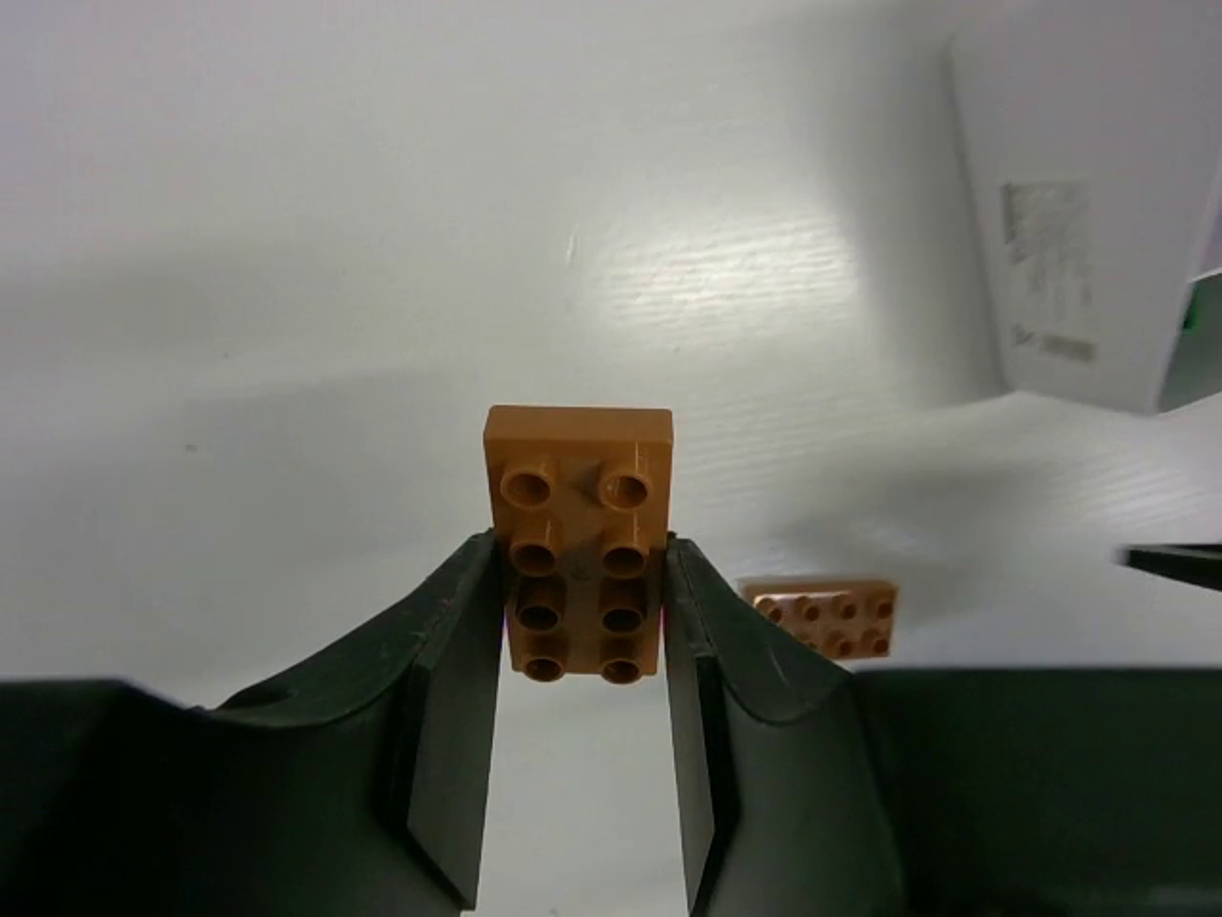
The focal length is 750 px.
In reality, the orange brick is 1.2 in wide.
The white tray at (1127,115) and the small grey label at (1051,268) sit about 2.2 in from each other.
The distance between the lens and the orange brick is 5.2 in.
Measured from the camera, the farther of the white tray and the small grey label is the small grey label.
